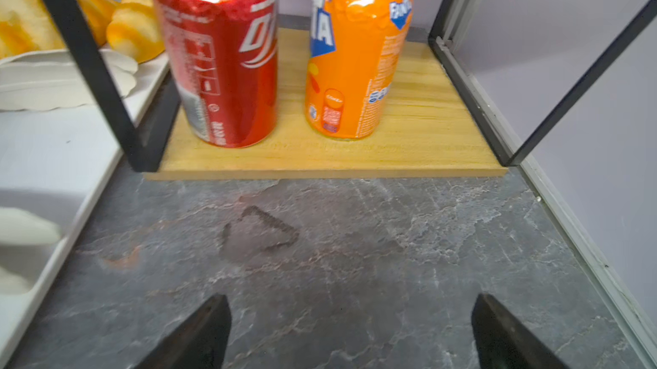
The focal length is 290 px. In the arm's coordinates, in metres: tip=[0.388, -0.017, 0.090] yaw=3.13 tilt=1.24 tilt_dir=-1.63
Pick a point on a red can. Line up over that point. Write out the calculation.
Red can: at (222, 45)
Where the gripper would land: (326, 360)
Offset right in the image ≈ -0.068 m
Offset up in the image ≈ 0.111 m
Image right, in the arm's axes = (cos(yaw), sin(yaw)) = (cos(3.13), sin(3.13)) = (-1.000, 0.012)
Image up, in the arm's axes = (-sin(yaw), cos(yaw)) = (-0.012, -1.000)
Move = offset right × image right + offset up × image up = -0.068 × (-1.000, 0.012) + 0.111 × (-0.012, -1.000) = (0.067, -0.112) m
Goal = tip + move = (0.388, -0.017) + (0.067, -0.112) = (0.455, -0.129) m
Distance to move = √(0.067² + (-0.112)²) = 0.131 m
Lined up already (within 0.02 m)? 0.131 ≥ 0.02, so no
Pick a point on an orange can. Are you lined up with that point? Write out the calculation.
Orange can: at (358, 49)
Where the gripper would land: (326, 360)
Offset right in the image ≈ 0.004 m
Offset up in the image ≈ 0.131 m
Image right, in the arm's axes = (cos(yaw), sin(yaw)) = (cos(3.13), sin(3.13)) = (-1.000, 0.012)
Image up, in the arm's axes = (-sin(yaw), cos(yaw)) = (-0.012, -1.000)
Move = offset right × image right + offset up × image up = 0.004 × (-1.000, 0.012) + 0.131 × (-0.012, -1.000) = (-0.006, -0.131) m
Goal = tip + move = (0.388, -0.017) + (-0.006, -0.131) = (0.382, -0.148) m
Distance to move = √((-0.006)² + (-0.131)²) = 0.131 m
Lined up (within 0.02 m)? 0.131 ≥ 0.02, so no
